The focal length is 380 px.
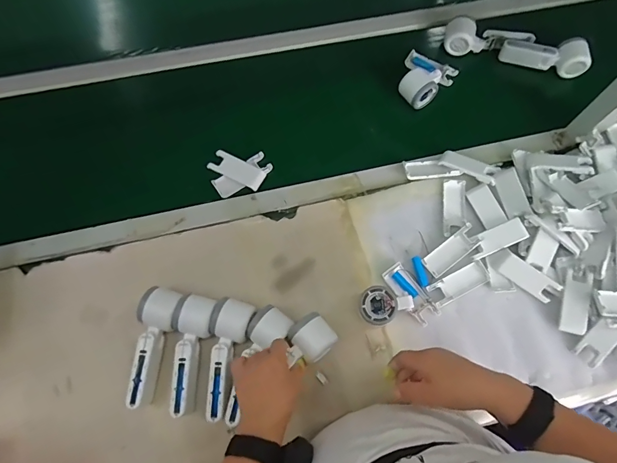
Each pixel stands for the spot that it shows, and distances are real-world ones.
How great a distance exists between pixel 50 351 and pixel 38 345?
18 millimetres

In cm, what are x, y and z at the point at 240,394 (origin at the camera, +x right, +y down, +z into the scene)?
(-8.5, 20.5, 48.5)

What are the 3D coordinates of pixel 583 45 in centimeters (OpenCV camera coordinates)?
(52.7, -35.6, 69.2)

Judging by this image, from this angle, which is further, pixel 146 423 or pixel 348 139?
pixel 348 139

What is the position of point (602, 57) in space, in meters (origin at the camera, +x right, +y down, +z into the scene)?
(0.554, -0.327, 0.678)

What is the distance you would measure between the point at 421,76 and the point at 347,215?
300 mm

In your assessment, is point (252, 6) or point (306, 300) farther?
point (252, 6)

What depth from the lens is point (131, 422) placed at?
1.876ft

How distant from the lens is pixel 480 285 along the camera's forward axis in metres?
0.61

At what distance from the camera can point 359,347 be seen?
1.950 feet

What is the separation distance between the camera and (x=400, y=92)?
0.71m

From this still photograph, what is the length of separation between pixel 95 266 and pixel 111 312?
3.10 inches

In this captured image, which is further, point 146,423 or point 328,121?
point 328,121

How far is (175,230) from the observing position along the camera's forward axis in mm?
652

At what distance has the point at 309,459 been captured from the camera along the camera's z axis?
0.44 metres

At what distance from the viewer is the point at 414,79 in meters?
0.69

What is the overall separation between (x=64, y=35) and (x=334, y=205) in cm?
123.4

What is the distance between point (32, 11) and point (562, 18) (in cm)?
145.8

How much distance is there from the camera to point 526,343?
57.9 cm

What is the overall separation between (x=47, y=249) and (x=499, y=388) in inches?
26.88

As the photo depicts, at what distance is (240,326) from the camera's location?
56.4 centimetres
